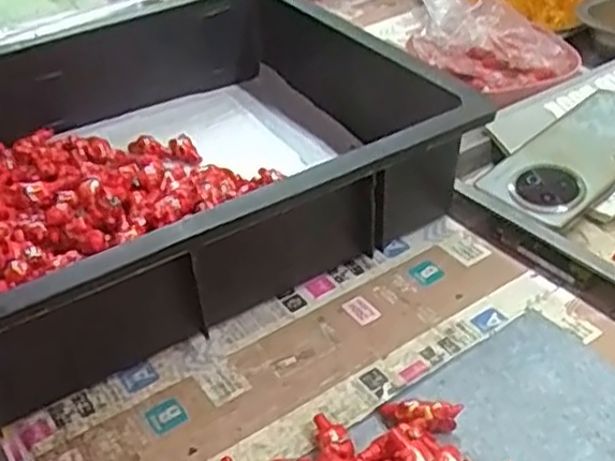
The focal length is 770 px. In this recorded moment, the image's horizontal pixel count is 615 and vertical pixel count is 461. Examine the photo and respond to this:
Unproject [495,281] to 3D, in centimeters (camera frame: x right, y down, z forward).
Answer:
(12.2, 3.3, 49.9)

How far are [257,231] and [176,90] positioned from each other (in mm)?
291

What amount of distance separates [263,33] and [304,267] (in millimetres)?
295

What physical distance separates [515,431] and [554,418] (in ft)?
0.075

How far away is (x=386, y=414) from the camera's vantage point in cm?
41.4

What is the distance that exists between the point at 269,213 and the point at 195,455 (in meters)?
0.135

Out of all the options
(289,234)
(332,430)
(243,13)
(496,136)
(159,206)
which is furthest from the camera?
(243,13)

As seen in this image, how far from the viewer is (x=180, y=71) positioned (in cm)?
67.7

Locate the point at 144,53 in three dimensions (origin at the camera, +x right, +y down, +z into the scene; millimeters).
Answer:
(-138, -151, 657)

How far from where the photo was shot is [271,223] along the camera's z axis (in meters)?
0.433

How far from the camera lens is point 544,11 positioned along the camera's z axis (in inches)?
30.60

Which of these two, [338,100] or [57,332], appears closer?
[57,332]

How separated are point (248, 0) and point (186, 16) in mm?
58

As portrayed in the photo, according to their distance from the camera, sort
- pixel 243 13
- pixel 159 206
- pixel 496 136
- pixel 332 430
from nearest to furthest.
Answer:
pixel 332 430, pixel 159 206, pixel 496 136, pixel 243 13

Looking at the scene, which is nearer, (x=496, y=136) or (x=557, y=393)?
(x=557, y=393)

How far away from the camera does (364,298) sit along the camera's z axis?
49.2 centimetres

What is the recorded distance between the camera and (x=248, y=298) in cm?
47.9

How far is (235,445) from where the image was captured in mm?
413

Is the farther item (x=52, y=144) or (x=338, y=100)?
(x=338, y=100)

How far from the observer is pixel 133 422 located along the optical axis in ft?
1.402

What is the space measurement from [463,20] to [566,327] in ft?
0.883

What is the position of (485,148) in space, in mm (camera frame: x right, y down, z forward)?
(140, -65, 602)

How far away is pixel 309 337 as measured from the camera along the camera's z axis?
469 millimetres
